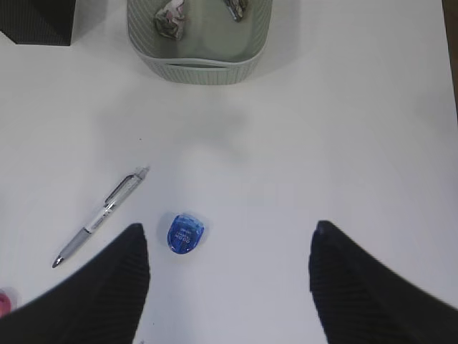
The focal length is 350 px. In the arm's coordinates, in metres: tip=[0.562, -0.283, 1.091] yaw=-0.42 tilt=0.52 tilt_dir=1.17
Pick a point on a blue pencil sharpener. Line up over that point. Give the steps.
Blue pencil sharpener: pixel (187, 228)
Going straight down, the gripper lands at: (224, 202)
Offset right in the image ~ -0.043 m
Offset up in the image ~ -0.029 m
Image right, in the arm's axes = (cos(yaw), sin(yaw)) = (cos(-0.42), sin(-0.42)) = (0.913, -0.408)
Image up, in the arm's axes = (-sin(yaw), cos(yaw)) = (0.408, 0.913)
Move = offset right * image right + offset up * image up = -0.043 * (0.913, -0.408) + (-0.029) * (0.408, 0.913) = (-0.051, -0.009) m
New position = tip + move = (0.562, -0.283) + (-0.051, -0.009) = (0.511, -0.292) m
Distance to move = sqrt((-0.051)**2 + (-0.009)**2) = 0.052 m
Lined up already (within 0.02 m)? 0.052 >= 0.02, so no
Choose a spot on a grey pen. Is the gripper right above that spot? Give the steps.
Grey pen: pixel (132, 180)
Going straight down, the gripper lands at: (224, 202)
Offset right in the image ~ -0.109 m
Offset up in the image ~ 0.027 m
Image right, in the arm's axes = (cos(yaw), sin(yaw)) = (cos(-0.42), sin(-0.42)) = (0.913, -0.408)
Image up, in the arm's axes = (-sin(yaw), cos(yaw)) = (0.408, 0.913)
Move = offset right * image right + offset up * image up = -0.109 * (0.913, -0.408) + 0.027 * (0.408, 0.913) = (-0.089, 0.069) m
New position = tip + move = (0.562, -0.283) + (-0.089, 0.069) = (0.473, -0.214) m
Distance to move = sqrt((-0.089)**2 + 0.069**2) = 0.113 m
Lined up (within 0.02 m)? 0.113 >= 0.02, so no
